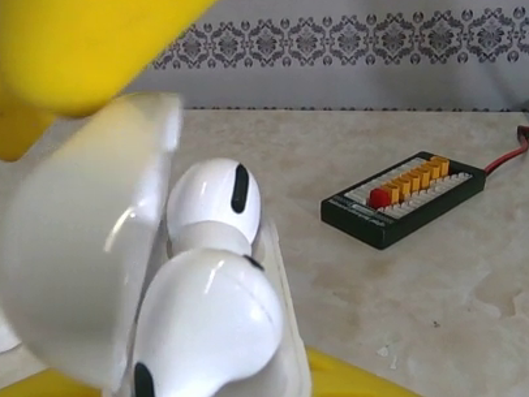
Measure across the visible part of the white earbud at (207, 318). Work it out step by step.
Real span: about 1.7 cm
Edges: (132, 360), (270, 284)
Span in the image = sqrt((270 - 132)^2 + (360 - 284)^2) = 158 px
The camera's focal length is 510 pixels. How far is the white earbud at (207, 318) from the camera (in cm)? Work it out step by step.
Distance from the camera = focal length * real span / span in the image = 510 * 1.7 / 158 = 5.5 cm
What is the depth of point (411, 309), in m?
0.34
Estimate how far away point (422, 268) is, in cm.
37.5
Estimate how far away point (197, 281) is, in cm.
5.6
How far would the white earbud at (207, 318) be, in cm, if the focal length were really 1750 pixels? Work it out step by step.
Distance from the camera = focal length * real span / span in the image = 1750 * 1.7 / 158 = 18.8 cm
